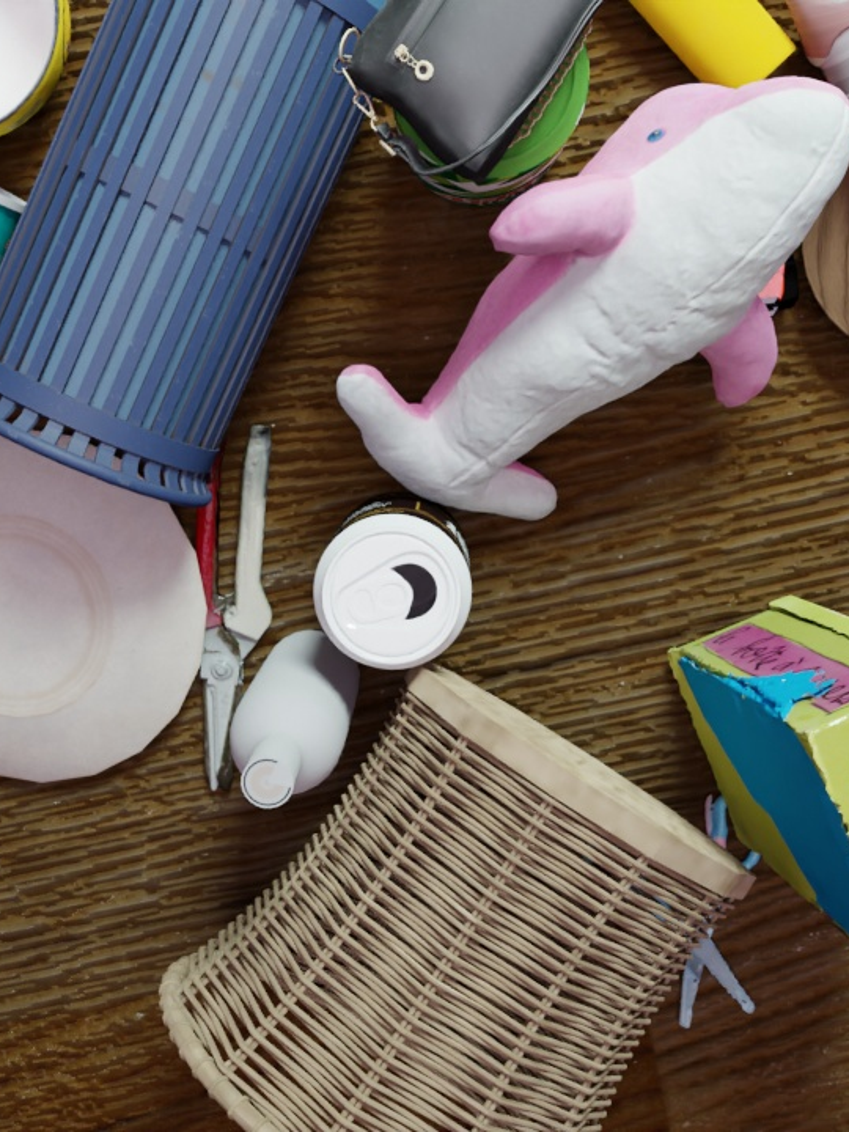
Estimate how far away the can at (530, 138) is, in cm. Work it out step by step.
Endpoints: (383, 144), (590, 63)
Real size: about 10.1 cm
Size in pixels = sqrt((590 - 383)^2 + (144 - 63)^2) = 222 px
Focal length: about 1440 px
Depth = focal length * real size / size in pixels = 1440 * 10.1 / 222 = 65.5 cm
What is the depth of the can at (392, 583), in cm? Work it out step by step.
Endpoints: (392, 498), (392, 670)
Real size: about 8.3 cm
Size in pixels = 670 - 498 = 172 px
Depth = focal length * real size / size in pixels = 1440 * 8.3 / 172 = 69.5 cm
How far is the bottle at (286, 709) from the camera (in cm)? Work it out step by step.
Endpoints: (337, 649), (247, 800)
Real size: about 8.3 cm
Size in pixels = sqrt((337 - 247)^2 + (800 - 649)^2) = 176 px
Depth = focal length * real size / size in pixels = 1440 * 8.3 / 176 = 67.9 cm
